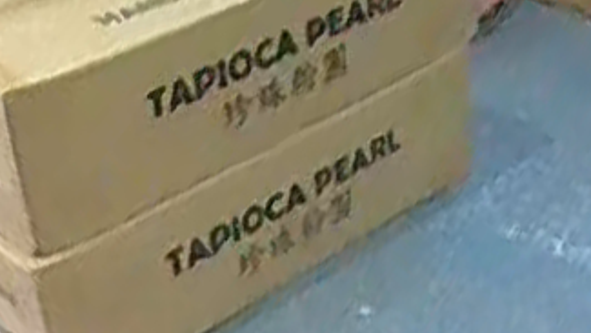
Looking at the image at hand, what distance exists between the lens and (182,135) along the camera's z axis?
1254mm

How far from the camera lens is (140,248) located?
122.7 centimetres

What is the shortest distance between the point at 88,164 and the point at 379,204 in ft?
1.21

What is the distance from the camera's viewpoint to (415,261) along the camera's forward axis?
1454 mm

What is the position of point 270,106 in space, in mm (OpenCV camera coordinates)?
(-26, -62, 1318)

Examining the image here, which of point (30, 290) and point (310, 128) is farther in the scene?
point (310, 128)

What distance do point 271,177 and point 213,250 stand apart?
10.4 cm

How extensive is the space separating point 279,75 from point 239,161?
9.7cm

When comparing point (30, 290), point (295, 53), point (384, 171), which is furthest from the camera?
point (384, 171)

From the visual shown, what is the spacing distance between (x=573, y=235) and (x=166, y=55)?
1.660ft

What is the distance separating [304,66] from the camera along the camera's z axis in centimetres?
133.5

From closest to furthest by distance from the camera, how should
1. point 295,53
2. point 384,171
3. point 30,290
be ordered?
point 30,290 → point 295,53 → point 384,171

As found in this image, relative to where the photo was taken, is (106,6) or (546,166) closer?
(106,6)

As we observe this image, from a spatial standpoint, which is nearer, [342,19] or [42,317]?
[42,317]

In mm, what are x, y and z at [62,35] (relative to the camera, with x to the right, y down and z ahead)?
(-228, -128, 1252)

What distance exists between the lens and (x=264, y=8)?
1.23 m

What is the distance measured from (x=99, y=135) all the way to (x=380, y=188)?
1.195 ft

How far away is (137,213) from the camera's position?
1254 millimetres

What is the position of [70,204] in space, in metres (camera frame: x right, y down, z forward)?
(-0.219, 0.037, 1.245)

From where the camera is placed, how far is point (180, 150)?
126.3 cm

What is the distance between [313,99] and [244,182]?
0.12m

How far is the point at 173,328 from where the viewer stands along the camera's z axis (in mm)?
1260

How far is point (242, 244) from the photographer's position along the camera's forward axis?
1342 millimetres
